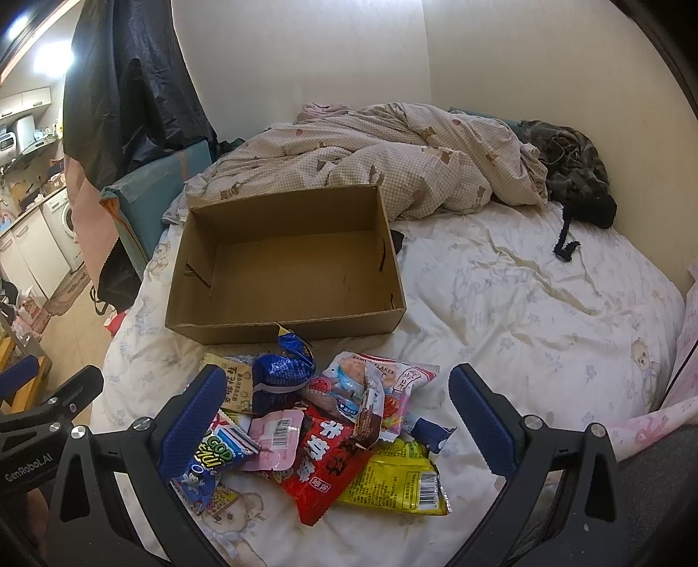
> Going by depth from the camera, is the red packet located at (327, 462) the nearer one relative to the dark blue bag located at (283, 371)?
Yes
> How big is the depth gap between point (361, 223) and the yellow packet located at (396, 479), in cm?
24.2 centimeters
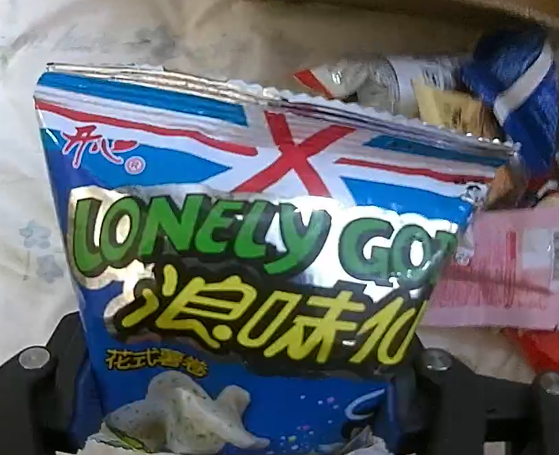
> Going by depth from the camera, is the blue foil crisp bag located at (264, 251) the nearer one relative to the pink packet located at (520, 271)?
Yes
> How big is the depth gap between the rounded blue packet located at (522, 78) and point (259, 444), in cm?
9.6 centimeters
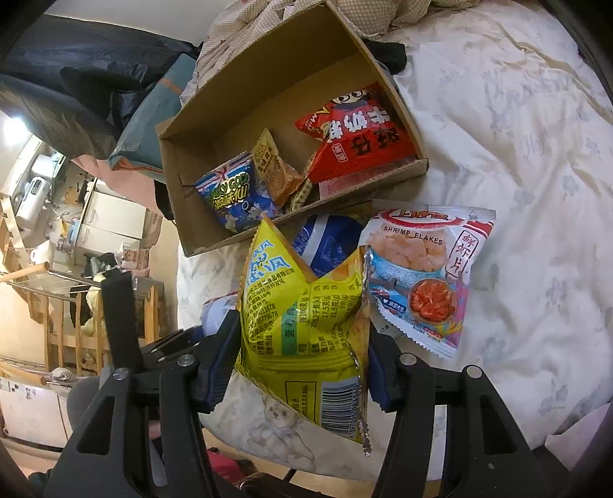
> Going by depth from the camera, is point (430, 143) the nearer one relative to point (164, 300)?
Yes
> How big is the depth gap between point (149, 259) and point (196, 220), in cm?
174.6 centimeters
